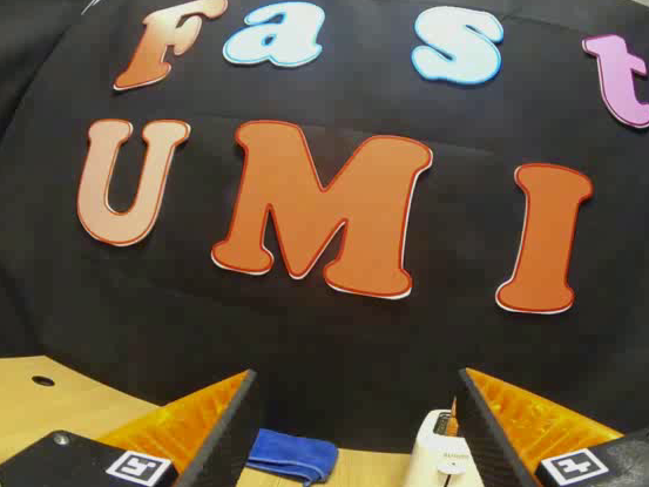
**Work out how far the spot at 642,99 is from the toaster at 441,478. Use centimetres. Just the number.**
92.7

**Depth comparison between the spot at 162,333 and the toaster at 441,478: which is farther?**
spot at 162,333

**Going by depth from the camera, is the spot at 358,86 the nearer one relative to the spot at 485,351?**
no

